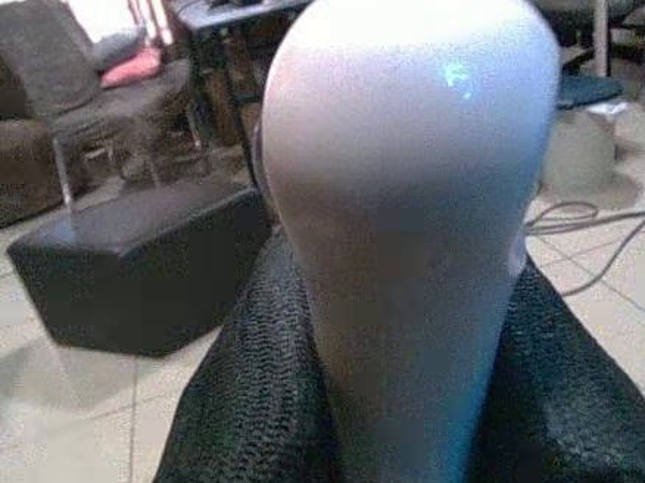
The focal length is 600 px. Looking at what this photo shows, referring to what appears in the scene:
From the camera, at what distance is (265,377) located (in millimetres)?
61

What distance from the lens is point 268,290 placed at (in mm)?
69

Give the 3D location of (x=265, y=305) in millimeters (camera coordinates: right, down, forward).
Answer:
(-6, 7, 67)

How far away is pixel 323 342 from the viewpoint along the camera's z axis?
60mm

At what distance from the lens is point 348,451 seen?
6.8 cm

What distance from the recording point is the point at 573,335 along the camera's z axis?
6.5 cm

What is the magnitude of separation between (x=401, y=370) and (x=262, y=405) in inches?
0.55

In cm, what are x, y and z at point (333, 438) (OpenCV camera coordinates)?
(0.1, 2.1, 6.5)

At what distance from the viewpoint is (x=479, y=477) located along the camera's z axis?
0.234 ft

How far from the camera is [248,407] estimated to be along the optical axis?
59 millimetres

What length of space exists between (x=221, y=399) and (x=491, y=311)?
0.028 metres

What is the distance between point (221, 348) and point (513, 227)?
0.034 meters

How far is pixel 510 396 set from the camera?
0.064m

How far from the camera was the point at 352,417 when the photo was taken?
6.4 cm

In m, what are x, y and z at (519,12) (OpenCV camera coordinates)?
(0.020, -0.024, 0.060)
